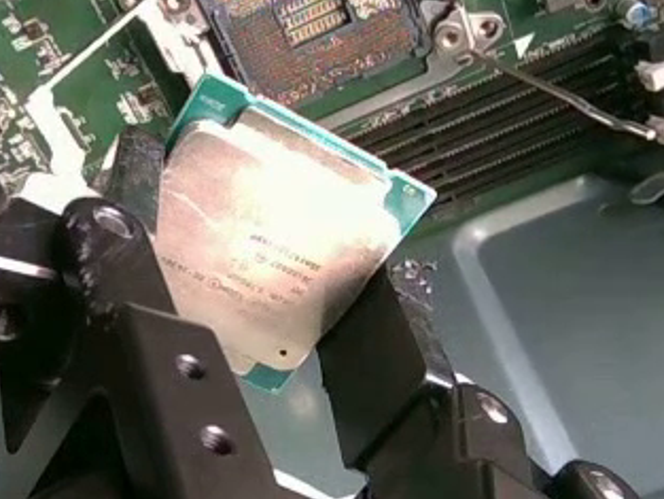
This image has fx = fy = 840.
Find which of the spot at (x=404, y=340) and the spot at (x=68, y=32) lies farther from the camera. The spot at (x=68, y=32)
At what distance from the camera does the spot at (x=49, y=289) appear? 10.9 centimetres
What distance is the spot at (x=450, y=39) from the camera at? 26.9 centimetres
Ranking the spot at (x=416, y=126) and the spot at (x=344, y=304) by distance from the camera, which comes out farther? The spot at (x=416, y=126)
how far away is the spot at (x=130, y=1) from the camera in this shot 25.4 centimetres
Find the real distance, not the image one, between the spot at (x=416, y=126) and the spot at (x=404, y=340). 16.1 centimetres
